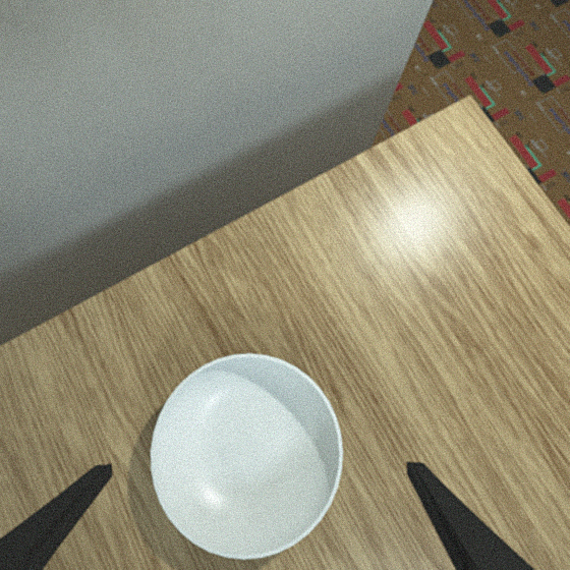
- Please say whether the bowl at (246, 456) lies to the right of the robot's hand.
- No
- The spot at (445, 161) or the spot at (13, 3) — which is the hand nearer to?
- That's the spot at (13, 3).
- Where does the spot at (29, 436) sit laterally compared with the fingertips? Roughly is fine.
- Roughly 0.26 m to the left for the spot at (29, 436).
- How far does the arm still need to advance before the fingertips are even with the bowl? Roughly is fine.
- Estimated 0.24 m.
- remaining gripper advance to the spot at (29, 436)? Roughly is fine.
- Around 0.25 m to go.
